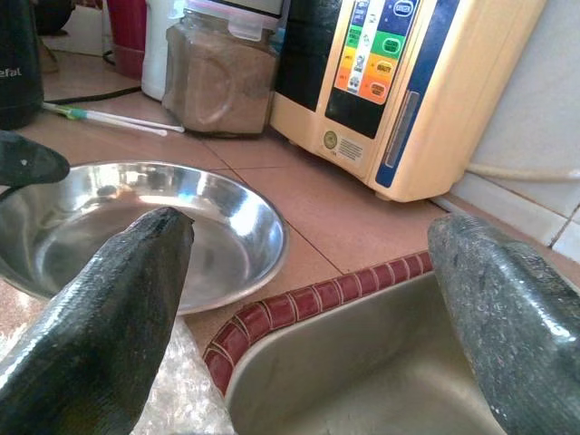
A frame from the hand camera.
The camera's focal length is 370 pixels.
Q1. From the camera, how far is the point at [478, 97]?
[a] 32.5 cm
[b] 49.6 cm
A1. a

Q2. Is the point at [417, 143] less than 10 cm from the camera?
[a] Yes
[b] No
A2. b

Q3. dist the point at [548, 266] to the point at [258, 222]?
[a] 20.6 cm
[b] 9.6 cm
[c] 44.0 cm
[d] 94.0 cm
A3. a

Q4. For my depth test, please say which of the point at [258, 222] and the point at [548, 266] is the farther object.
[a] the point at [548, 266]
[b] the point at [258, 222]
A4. b

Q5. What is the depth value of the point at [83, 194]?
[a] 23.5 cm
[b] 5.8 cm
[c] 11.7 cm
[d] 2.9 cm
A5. a

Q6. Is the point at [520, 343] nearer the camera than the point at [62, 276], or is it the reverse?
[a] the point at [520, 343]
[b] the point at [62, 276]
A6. a

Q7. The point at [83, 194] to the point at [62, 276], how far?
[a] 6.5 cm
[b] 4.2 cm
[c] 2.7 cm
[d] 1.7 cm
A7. a

